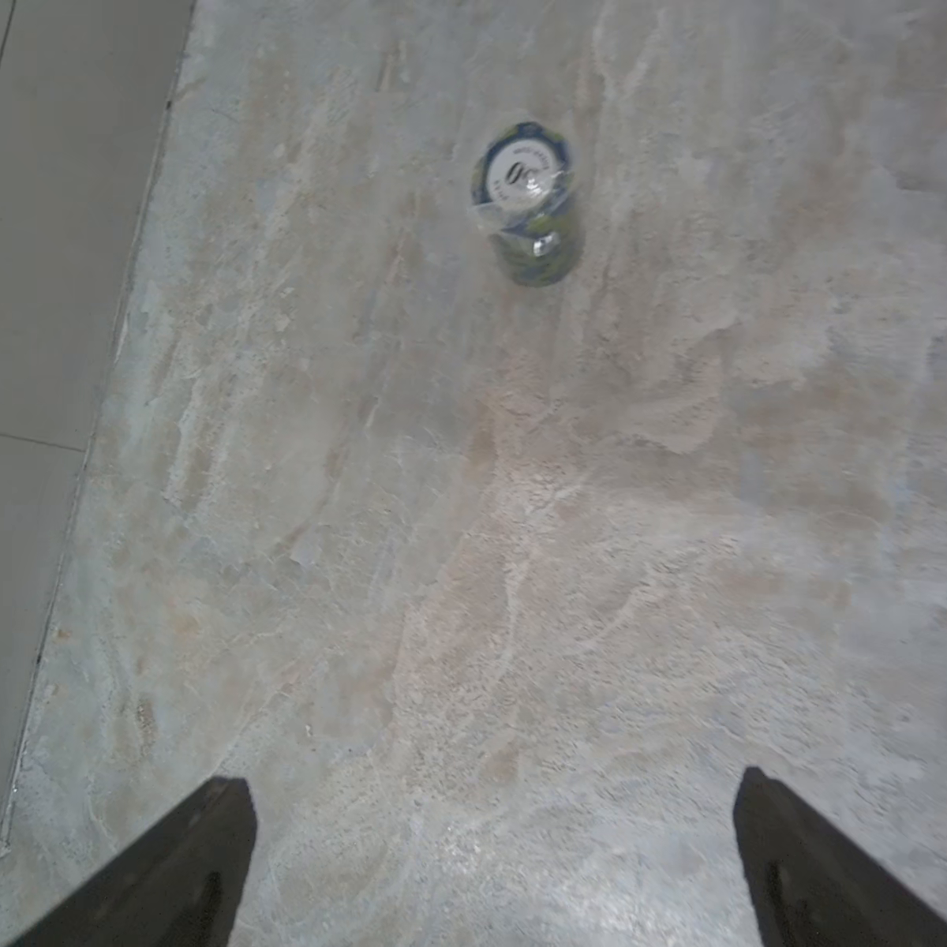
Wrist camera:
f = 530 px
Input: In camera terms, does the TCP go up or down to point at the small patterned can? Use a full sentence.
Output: To aim directly at the small patterned can, the end effector must shift, in its own camera frame, up.
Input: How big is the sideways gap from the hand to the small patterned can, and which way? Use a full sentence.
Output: Taken left-right from the claw, the small patterned can is located 9mm to the right.
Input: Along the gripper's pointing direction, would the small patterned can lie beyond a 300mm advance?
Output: no
